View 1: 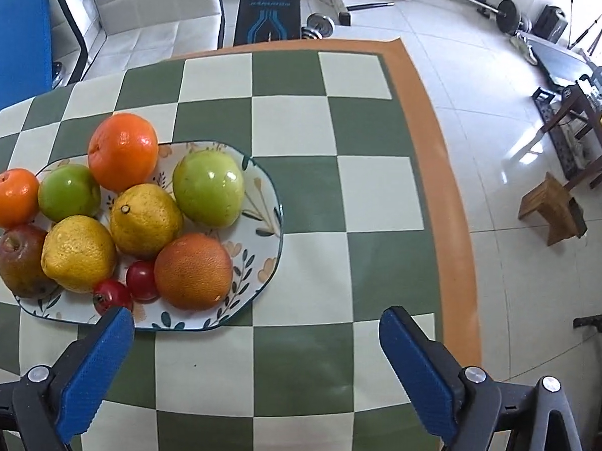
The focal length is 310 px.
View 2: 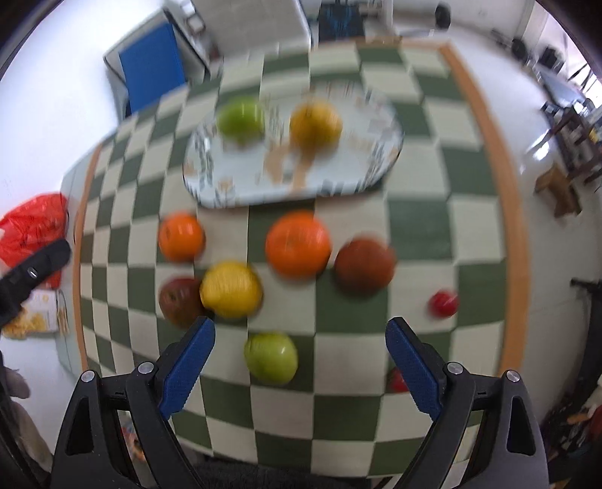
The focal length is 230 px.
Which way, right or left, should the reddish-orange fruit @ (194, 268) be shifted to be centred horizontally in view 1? Right.
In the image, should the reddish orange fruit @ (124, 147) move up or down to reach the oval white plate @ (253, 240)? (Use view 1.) Down.
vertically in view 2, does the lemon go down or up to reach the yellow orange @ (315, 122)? Up.
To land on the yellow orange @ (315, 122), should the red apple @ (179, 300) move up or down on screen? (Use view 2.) Up.
